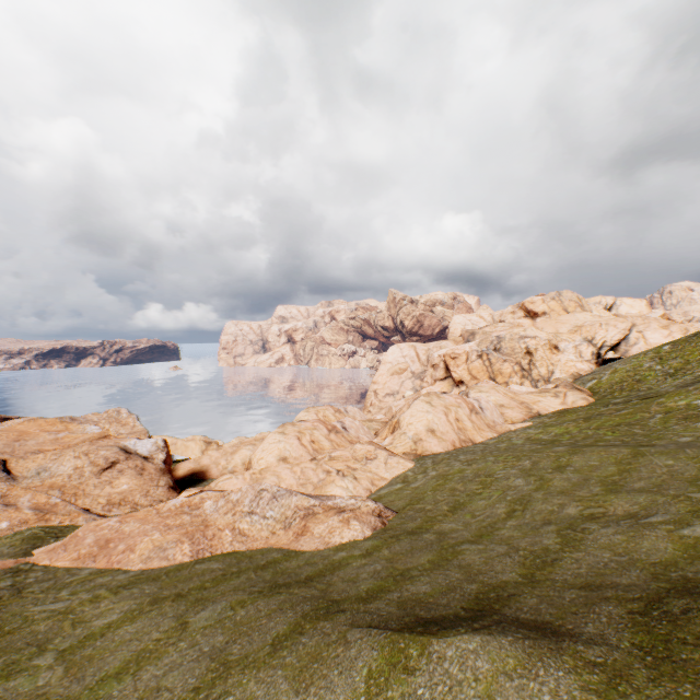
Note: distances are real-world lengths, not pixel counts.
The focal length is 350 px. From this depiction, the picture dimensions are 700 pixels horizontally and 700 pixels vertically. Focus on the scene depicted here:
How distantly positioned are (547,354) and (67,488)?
77.7 m

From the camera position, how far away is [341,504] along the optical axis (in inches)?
756

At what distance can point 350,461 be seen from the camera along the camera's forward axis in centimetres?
2827

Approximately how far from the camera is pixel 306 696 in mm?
6070

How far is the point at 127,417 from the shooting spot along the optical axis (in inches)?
2544

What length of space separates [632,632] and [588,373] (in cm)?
7098

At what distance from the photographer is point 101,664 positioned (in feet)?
29.4

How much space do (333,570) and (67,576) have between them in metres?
12.5

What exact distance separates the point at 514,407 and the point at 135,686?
161ft

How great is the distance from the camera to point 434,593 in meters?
9.21

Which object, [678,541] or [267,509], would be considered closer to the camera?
[678,541]

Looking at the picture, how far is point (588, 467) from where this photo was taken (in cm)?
1919

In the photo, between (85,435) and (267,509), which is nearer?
(267,509)

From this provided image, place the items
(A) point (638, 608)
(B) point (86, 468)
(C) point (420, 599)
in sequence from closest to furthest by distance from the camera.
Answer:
(A) point (638, 608) → (C) point (420, 599) → (B) point (86, 468)

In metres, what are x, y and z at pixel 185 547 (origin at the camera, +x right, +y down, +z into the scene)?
(-7.83, 9.40, 16.66)

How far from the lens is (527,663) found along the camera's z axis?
5.04 metres

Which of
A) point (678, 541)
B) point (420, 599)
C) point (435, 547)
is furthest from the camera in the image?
point (435, 547)

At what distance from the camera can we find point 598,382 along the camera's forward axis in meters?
57.1

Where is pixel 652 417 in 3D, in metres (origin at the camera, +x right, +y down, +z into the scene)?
(25.44, 5.66, 29.44)

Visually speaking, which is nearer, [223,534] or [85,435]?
[223,534]

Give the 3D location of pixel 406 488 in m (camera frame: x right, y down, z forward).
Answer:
(3.87, 9.50, 24.03)

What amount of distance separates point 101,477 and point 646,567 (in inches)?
1477

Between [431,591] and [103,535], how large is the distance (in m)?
18.1
